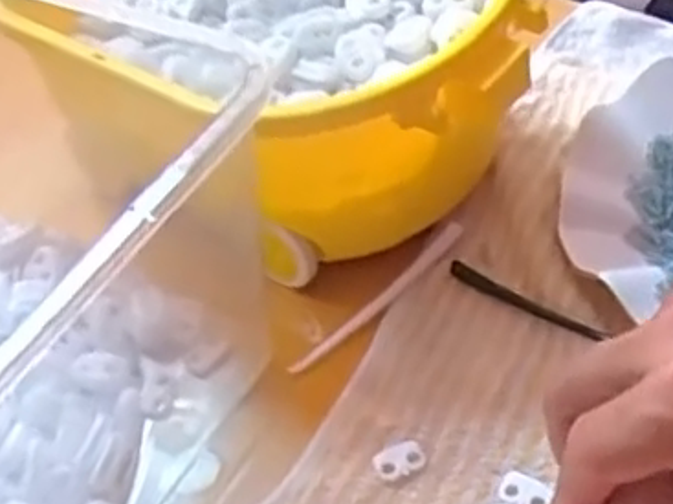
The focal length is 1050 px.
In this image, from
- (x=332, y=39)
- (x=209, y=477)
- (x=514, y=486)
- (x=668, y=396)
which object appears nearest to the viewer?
(x=668, y=396)

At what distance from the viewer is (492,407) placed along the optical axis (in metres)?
0.39

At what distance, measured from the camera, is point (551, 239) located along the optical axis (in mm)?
423

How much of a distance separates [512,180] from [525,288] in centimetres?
6.0

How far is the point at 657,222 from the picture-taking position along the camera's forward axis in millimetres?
421

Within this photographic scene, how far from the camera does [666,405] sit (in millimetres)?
281

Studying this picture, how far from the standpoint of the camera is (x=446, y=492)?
37.1 centimetres

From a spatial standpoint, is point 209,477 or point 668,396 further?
point 209,477

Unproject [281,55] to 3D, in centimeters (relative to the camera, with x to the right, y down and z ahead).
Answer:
(-2.3, -8.4, 44.9)

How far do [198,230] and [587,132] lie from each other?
6.90 inches

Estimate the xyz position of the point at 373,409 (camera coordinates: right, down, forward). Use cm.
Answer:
(1.4, 6.0, 40.0)

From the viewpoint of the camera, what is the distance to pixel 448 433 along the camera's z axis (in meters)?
0.38

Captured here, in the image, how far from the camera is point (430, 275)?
43.9 cm

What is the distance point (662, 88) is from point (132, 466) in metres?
0.28

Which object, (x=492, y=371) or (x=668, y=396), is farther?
(x=492, y=371)

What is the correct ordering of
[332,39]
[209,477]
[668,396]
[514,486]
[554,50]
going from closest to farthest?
[668,396], [514,486], [209,477], [332,39], [554,50]

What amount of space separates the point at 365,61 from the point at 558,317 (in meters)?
0.13

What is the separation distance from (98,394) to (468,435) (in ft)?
0.46

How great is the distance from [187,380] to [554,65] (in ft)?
0.79

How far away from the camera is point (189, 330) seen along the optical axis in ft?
1.38

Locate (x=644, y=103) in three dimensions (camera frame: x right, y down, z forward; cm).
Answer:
(13.7, -6.6, 45.7)

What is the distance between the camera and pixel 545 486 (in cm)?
36.3

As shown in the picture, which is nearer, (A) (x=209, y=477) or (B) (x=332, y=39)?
(A) (x=209, y=477)
